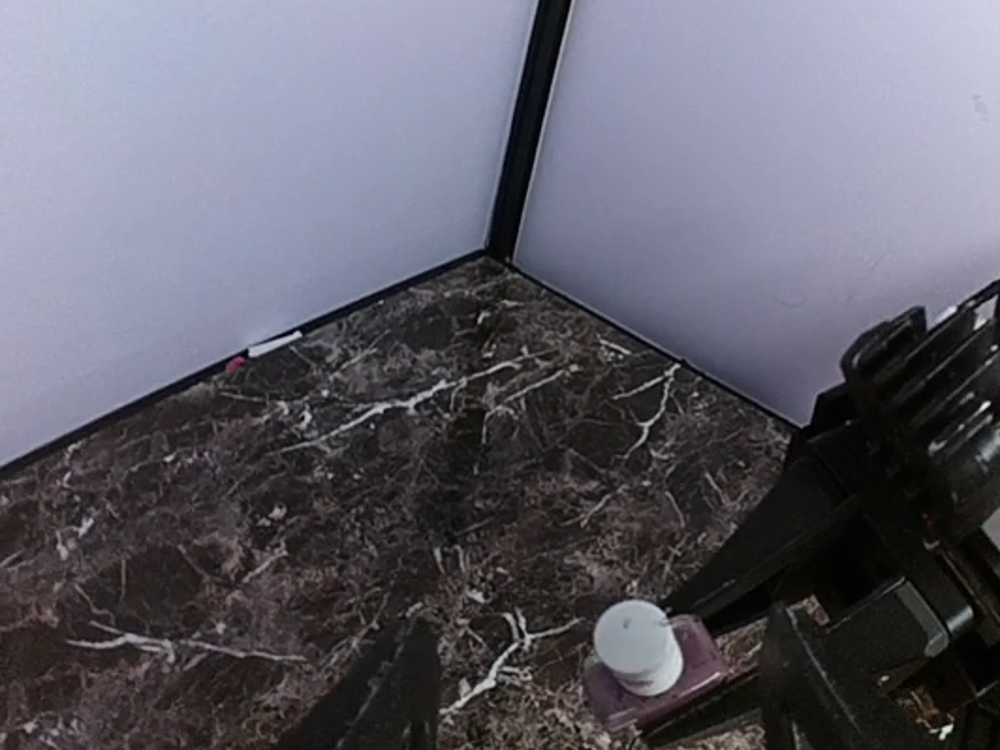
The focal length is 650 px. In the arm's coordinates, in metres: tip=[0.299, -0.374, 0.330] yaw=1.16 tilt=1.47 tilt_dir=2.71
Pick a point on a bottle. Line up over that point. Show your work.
Bottle: pixel (653, 662)
Spot straight below the gripper: below the picture
Error right in the picture ≈ 0.017 m
Error up in the picture ≈ 0.012 m
Picture right, in the arm's axes = (cos(yaw), sin(yaw)) = (cos(1.16), sin(1.16)) = (0.399, 0.917)
Picture up, in the arm's axes = (-sin(yaw), cos(yaw)) = (-0.917, 0.399)
Move = error right · picture right + error up · picture up = 0.017 · (0.399, 0.917) + 0.012 · (-0.917, 0.399) = (-0.004, 0.020) m
New position = tip + move = (0.299, -0.374) + (-0.004, 0.020) = (0.295, -0.354) m
Length of the move = √((-0.004)² + 0.020²) = 0.02040 m
Lined up before moving (within 0.02 m)? 0.02040 ≥ 0.02, so no
